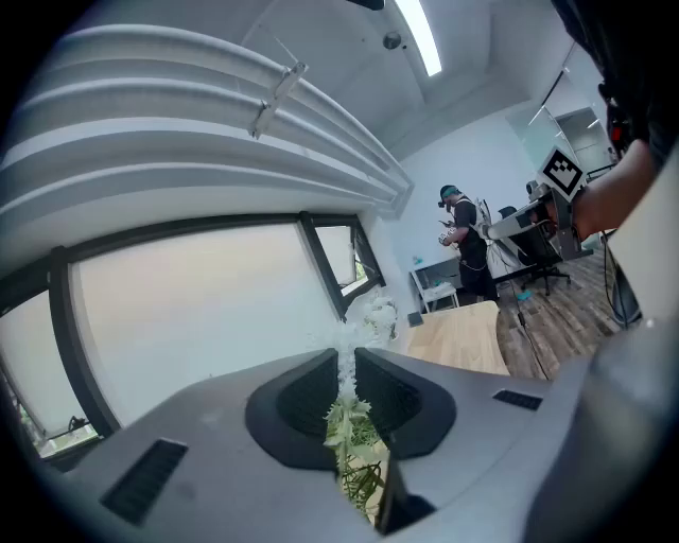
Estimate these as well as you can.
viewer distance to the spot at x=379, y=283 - 7 ft.
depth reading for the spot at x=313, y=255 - 4 ft.
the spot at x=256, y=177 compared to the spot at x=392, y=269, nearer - The spot at x=256, y=177.
